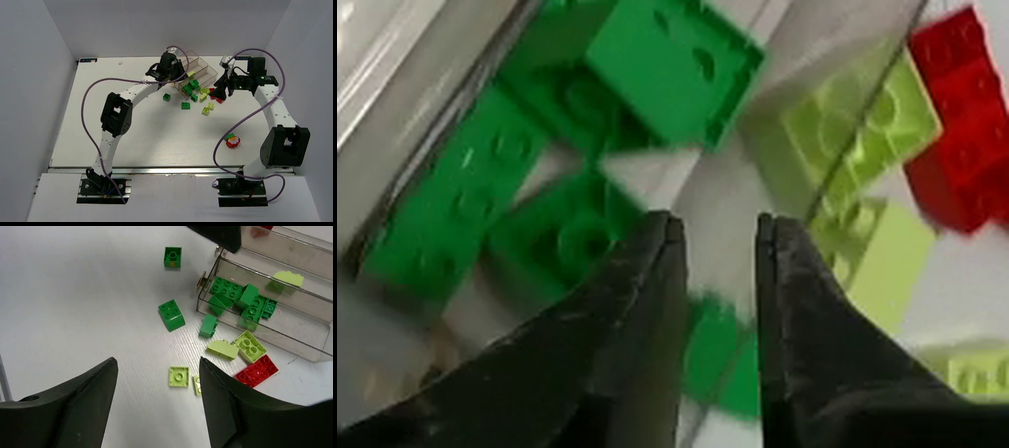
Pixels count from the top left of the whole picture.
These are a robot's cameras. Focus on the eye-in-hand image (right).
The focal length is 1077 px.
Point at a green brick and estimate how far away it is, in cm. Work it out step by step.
Pixel: (718, 356)
Opposite edges: (718, 407), (731, 304)
Size in pixels = √((731 − 718)² + (407 − 304)²) = 104 px
Real size ≈ 2.4 cm
Depth = focal length × real size / size in pixels = 1077 × 2.4 / 104 = 24.9 cm
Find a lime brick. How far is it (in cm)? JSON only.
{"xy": [971, 370], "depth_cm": 9.0}
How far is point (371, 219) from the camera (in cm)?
18.4
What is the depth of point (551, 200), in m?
0.249
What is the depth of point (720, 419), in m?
0.292
